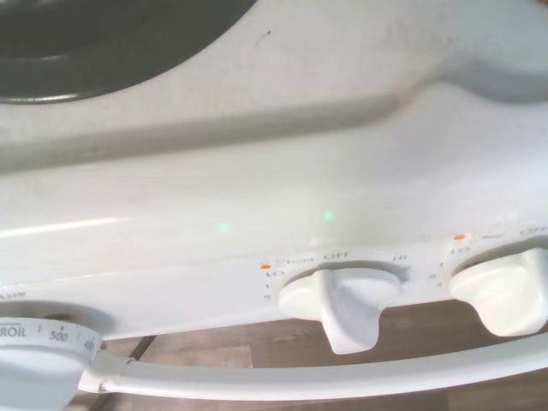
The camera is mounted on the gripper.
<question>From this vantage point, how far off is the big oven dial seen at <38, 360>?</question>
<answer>19.8 cm</answer>
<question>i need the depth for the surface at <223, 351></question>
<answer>109.2 cm</answer>
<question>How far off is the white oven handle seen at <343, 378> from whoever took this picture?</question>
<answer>30.0 cm</answer>
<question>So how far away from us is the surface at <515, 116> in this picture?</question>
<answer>15.1 cm</answer>
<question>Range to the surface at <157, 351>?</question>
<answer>110.0 cm</answer>
